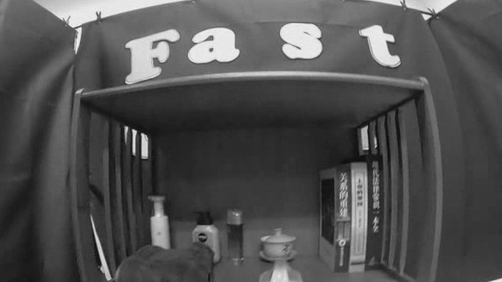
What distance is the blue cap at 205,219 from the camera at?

64.8 centimetres

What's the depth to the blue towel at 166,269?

42.1 centimetres

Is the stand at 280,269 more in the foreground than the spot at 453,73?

Yes

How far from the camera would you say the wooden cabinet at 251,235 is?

70.6 centimetres

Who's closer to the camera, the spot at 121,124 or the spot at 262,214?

The spot at 121,124

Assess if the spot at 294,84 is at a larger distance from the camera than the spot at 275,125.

No

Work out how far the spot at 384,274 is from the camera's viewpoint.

47.7 centimetres

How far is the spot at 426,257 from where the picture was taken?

35.6 centimetres

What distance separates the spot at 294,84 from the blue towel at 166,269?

40.2 centimetres

